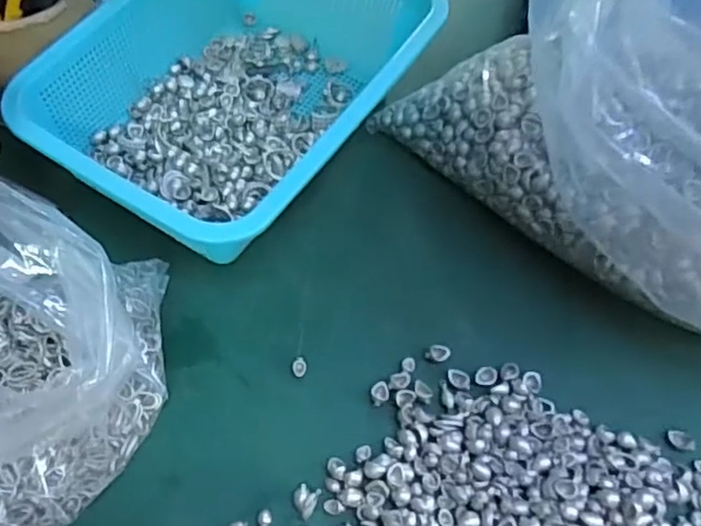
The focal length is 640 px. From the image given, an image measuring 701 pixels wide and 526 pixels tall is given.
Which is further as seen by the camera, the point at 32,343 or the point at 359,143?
the point at 359,143

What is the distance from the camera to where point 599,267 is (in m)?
0.396

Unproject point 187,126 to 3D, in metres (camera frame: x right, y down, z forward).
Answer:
(-0.117, -0.096, 0.447)

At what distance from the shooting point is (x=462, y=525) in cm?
33.7

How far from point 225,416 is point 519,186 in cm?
22.6

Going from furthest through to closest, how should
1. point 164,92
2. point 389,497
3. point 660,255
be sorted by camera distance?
1. point 164,92
2. point 660,255
3. point 389,497

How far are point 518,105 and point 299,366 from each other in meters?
0.214

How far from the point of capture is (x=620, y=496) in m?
0.351

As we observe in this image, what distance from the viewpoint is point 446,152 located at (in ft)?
1.485

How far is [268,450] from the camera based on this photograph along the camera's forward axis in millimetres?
347

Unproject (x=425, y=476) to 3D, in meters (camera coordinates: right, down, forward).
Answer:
(0.038, 0.115, 0.349)

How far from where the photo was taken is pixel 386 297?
41.1 centimetres

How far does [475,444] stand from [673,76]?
244mm

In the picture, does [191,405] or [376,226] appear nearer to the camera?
[191,405]

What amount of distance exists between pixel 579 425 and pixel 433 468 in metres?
0.088

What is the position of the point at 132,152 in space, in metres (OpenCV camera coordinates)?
(-0.154, -0.078, 0.436)

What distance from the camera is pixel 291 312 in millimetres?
398

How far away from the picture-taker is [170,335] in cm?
37.3

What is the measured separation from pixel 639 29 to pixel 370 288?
0.210 m

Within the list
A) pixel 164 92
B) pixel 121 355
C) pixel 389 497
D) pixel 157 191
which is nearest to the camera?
pixel 121 355

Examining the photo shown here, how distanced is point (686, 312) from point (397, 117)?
218 mm

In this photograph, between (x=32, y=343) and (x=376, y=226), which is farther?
(x=376, y=226)

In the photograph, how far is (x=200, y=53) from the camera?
19.59 inches
